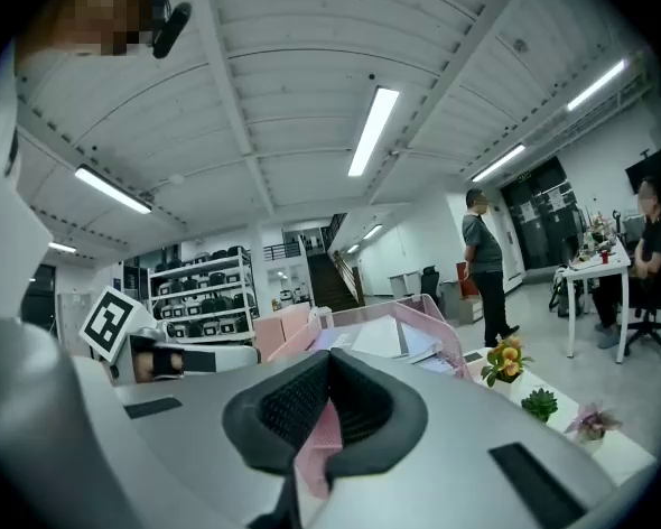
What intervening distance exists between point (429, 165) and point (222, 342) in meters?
4.970

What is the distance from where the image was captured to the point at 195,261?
8.662 ft

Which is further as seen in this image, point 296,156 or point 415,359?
point 296,156

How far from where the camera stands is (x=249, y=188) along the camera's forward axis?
251.0 cm

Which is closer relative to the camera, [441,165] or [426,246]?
[441,165]

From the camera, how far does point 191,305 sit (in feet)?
8.206

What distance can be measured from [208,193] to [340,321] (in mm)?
2993

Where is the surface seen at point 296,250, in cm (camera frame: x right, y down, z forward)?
(-103.3, -42.4, 504.2)

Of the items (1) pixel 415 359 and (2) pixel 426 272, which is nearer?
(1) pixel 415 359

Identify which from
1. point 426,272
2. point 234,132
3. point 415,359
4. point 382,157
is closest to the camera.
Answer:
point 415,359

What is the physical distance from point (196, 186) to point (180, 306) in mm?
2117

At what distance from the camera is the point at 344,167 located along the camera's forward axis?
2512mm

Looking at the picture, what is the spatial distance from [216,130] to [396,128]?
7.070ft

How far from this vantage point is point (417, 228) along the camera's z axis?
3735 millimetres

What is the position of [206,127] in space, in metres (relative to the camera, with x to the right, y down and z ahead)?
(-1.291, -1.431, 1.237)

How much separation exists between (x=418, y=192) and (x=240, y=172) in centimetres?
358.3

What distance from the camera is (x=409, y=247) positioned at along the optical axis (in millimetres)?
4131

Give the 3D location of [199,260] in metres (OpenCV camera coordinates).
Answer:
(-2.389, -0.074, 2.661)

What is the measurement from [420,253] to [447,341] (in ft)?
13.478

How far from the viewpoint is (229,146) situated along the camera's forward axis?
5.215ft

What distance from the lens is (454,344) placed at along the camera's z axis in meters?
0.165

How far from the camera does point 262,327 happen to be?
300mm

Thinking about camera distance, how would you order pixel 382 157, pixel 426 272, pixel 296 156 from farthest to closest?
1. pixel 426 272
2. pixel 382 157
3. pixel 296 156
